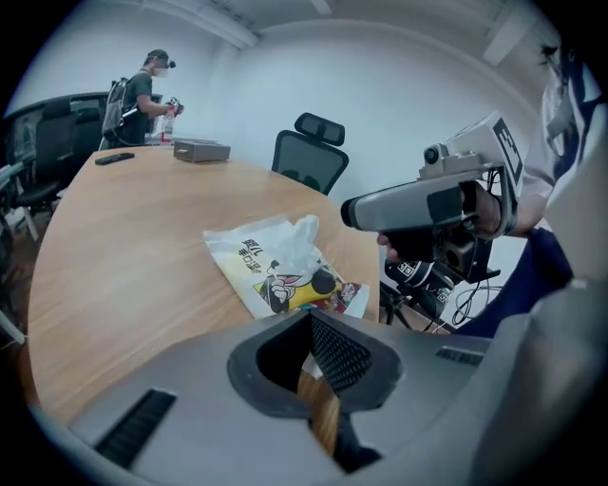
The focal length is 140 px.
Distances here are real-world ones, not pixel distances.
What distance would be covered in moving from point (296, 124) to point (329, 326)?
112.5 cm

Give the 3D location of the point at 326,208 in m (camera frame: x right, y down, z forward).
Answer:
(0.066, -0.107, 0.468)

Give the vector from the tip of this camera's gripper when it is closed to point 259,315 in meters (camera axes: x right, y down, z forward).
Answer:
(-0.049, 0.013, 0.004)

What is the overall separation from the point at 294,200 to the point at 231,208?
0.661 feet

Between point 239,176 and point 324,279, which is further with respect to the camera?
point 239,176

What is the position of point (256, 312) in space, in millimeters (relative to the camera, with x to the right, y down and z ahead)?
(-44, 63, 113)

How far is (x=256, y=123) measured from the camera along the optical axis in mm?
1410

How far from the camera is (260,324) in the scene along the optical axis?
81mm

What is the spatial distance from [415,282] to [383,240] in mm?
968

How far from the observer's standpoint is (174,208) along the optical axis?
0.179 m

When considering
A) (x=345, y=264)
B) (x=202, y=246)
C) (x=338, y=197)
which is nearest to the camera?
(x=202, y=246)

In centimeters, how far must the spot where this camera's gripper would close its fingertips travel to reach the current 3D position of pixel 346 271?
12.0

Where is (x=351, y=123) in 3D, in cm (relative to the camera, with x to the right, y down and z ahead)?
(41.8, -107.4, 107.1)

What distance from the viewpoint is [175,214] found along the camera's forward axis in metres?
0.169

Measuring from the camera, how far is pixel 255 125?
1.427m

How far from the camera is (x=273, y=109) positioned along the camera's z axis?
1.280 metres

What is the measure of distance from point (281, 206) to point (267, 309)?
264 millimetres

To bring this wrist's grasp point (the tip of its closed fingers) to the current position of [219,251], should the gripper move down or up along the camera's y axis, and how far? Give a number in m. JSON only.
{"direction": "up", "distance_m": 0.041}

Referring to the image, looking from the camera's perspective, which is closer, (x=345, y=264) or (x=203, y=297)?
(x=203, y=297)

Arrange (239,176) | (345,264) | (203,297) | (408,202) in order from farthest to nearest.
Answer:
(239,176) > (345,264) > (203,297) > (408,202)

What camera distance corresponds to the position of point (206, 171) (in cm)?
37.1

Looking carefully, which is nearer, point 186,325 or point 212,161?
point 186,325

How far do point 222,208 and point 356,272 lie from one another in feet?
0.849

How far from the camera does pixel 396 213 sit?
0.274 feet

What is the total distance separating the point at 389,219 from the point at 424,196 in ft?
0.090

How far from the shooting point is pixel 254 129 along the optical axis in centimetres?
144.9

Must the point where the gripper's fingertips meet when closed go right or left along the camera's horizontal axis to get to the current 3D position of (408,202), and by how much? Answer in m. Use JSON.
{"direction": "right", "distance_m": 0.057}
